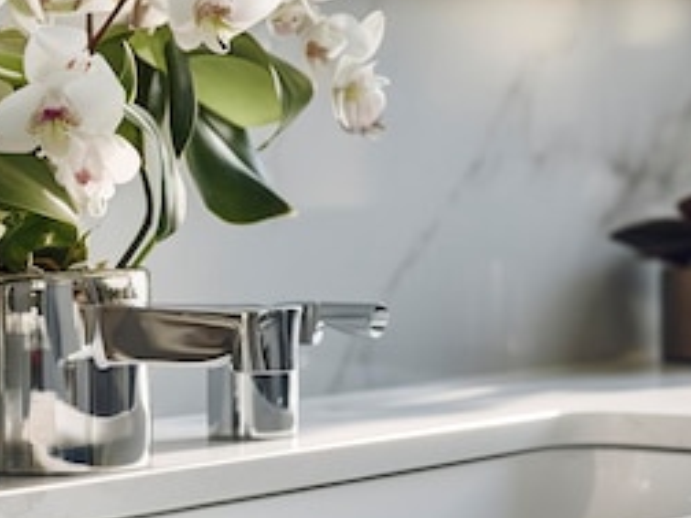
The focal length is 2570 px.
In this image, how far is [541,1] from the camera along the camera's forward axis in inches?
81.3

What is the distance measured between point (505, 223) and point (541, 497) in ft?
1.24

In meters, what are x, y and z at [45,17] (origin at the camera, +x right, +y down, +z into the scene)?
(-0.16, -0.12, 1.32)

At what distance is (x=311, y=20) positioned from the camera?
4.84ft

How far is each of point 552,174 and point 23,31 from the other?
0.79 metres

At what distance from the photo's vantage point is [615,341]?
2.16 metres

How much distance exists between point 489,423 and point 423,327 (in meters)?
0.30

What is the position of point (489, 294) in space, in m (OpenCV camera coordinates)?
(0.11, 0.03, 2.01)

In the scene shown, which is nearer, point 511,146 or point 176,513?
point 176,513

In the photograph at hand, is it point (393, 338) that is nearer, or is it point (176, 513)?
point (176, 513)

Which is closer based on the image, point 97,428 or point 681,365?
point 97,428

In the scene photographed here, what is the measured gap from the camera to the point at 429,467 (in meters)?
1.60

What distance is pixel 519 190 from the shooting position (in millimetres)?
2043

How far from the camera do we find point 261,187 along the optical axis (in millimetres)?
1488

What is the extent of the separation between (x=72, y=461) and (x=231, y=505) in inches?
4.5

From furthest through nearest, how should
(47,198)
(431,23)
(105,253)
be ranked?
(431,23)
(105,253)
(47,198)

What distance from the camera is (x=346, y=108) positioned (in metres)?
1.51

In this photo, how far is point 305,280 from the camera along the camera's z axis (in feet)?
5.97

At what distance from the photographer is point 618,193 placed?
7.09ft

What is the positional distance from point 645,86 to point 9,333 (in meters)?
0.96

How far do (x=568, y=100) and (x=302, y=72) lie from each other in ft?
1.69

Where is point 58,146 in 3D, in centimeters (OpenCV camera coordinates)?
(-14, -6, 129)

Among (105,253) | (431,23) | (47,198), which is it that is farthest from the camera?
(431,23)
